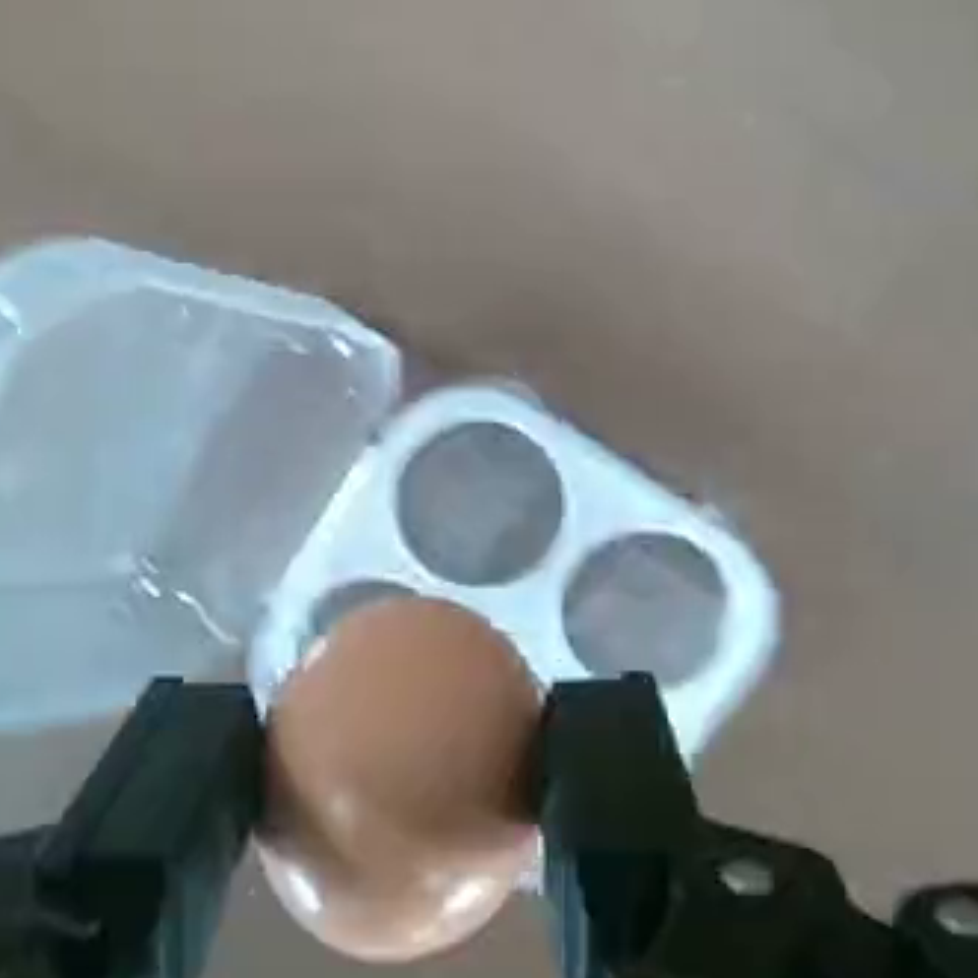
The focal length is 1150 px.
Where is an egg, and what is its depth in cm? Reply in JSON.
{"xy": [397, 837], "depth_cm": 12.7}
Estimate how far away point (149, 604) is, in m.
0.266
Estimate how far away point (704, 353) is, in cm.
28.8
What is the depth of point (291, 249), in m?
0.291
